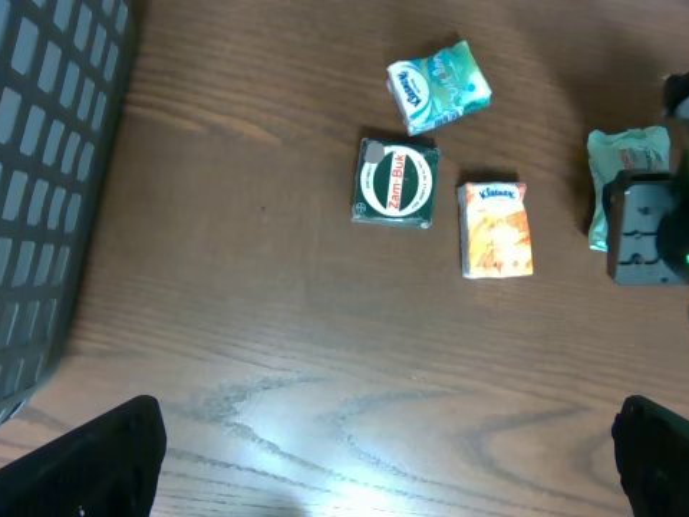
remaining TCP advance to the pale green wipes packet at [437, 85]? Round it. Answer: 0.31 meters
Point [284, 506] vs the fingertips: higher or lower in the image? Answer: lower
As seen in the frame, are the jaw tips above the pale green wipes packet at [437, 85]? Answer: no
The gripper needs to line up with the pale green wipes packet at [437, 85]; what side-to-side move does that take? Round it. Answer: right by 0.04 meters
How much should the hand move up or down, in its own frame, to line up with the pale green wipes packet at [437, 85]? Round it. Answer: up by 0.03 meters
